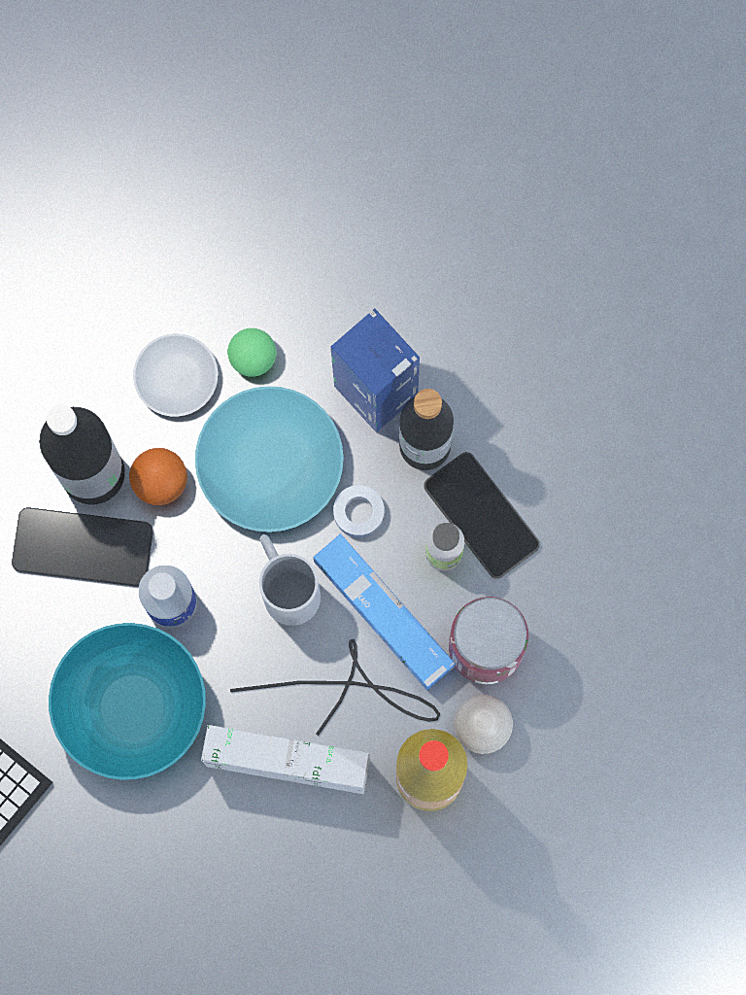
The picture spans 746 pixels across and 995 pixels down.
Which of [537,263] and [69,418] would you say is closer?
[69,418]

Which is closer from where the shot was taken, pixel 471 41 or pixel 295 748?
pixel 295 748

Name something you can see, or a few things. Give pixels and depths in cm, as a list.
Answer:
- phone (82, 546): 305.2 cm
- ball (252, 352): 304.4 cm

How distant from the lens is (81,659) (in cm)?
300.0

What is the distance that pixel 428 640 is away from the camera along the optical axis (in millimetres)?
2999

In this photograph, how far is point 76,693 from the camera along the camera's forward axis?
300.9 centimetres

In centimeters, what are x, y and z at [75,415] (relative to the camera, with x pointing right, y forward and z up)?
(-31.4, 278.9, 8.7)

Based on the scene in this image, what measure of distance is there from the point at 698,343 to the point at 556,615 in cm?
36.4

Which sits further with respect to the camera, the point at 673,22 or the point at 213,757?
the point at 673,22

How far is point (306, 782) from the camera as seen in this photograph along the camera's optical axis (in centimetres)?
298.3

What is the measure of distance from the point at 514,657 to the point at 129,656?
449 mm

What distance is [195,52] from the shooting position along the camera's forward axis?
10.395ft

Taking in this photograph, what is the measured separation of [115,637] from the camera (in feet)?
9.85

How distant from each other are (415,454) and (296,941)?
56.5cm

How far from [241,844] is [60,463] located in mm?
488

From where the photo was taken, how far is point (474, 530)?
3.05 m

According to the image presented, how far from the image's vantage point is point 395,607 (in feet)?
9.86

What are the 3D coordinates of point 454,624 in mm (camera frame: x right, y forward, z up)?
(90, 2933, -141)
